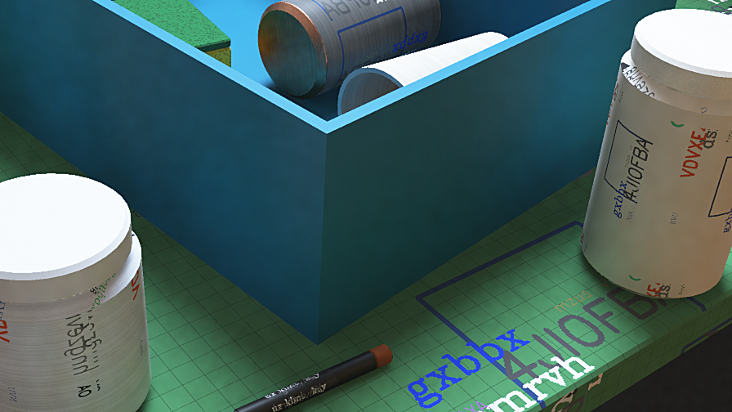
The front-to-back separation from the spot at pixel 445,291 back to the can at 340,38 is 119 mm.
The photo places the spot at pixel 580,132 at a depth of 602 mm.
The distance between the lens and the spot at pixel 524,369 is 488 mm.
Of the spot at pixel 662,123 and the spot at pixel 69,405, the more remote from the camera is the spot at pixel 662,123.
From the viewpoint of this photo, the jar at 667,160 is 486 mm away.
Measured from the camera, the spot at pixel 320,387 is 460 mm away.
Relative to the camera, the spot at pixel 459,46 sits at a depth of 617 mm.
